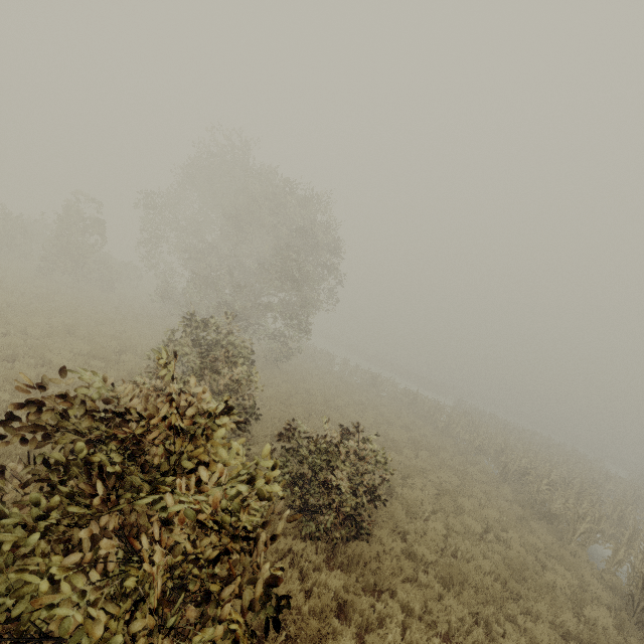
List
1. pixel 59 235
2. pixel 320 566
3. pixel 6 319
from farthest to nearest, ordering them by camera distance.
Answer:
pixel 59 235, pixel 6 319, pixel 320 566

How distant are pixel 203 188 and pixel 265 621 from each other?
25507mm

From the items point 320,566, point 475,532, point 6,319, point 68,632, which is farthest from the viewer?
point 6,319

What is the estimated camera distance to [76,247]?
21.9 meters

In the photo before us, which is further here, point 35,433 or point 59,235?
point 59,235

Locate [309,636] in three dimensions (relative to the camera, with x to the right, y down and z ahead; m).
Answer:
(-0.20, 5.05, 5.18)

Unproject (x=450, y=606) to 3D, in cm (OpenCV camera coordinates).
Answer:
(273, 605, 685)

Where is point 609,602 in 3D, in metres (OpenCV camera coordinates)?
(8.07, 7.87, 9.05)

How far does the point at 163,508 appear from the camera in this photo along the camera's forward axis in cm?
229

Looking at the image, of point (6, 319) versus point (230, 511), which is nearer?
point (230, 511)

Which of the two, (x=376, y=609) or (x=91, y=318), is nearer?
(x=376, y=609)

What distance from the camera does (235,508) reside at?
287cm

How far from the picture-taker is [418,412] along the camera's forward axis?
25.2 meters

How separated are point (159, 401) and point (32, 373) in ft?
24.0

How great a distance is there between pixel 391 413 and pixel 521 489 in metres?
7.90

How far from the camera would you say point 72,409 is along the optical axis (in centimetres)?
347

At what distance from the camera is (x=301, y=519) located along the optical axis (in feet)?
25.0

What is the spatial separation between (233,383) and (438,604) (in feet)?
22.0

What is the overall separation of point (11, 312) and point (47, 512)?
1537 centimetres

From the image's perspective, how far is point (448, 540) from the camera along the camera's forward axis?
9211 mm

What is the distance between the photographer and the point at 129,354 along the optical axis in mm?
12820

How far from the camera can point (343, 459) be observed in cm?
780
